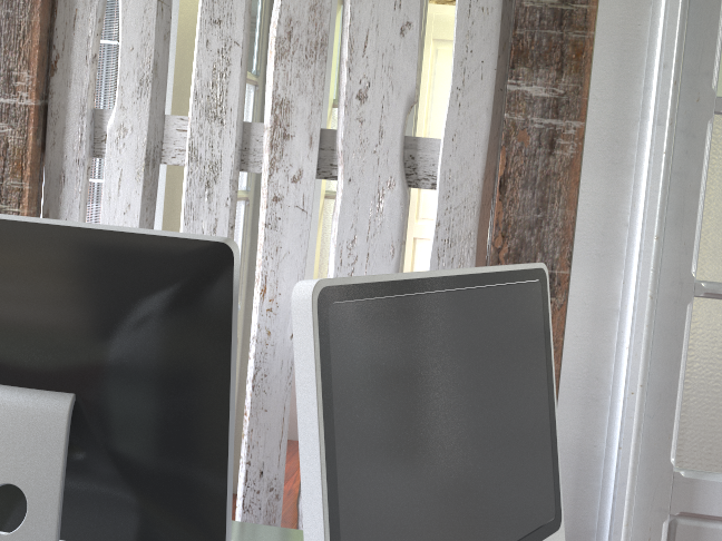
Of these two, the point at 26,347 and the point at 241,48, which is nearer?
the point at 26,347

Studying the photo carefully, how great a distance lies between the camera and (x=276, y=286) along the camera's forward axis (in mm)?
2341

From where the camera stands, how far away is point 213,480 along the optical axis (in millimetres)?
1235

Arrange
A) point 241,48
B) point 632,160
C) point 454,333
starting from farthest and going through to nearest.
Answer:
point 241,48 → point 632,160 → point 454,333

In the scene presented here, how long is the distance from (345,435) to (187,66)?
2.03 metres

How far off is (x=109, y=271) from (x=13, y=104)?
1.36 m

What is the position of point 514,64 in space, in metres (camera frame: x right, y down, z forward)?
(0.34, -0.46, 2.16)

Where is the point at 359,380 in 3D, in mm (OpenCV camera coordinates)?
(-1, 97, 883)

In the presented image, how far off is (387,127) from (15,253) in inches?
47.5

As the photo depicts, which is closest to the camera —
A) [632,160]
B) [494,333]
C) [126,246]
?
[494,333]

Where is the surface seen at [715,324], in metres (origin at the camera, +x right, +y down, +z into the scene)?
(0.80, 0.12, 2.19)

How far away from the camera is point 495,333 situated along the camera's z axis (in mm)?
1101

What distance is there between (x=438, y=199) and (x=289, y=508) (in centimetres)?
192

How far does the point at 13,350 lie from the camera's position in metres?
1.21

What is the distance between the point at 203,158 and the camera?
234 cm

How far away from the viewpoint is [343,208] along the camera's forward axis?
7.54 feet

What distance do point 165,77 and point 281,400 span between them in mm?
816

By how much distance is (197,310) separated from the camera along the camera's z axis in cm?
117

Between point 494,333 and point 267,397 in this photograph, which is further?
point 267,397

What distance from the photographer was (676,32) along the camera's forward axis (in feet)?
6.81

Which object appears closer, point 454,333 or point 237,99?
point 454,333

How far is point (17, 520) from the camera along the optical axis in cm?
130

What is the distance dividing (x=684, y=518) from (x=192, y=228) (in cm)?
132
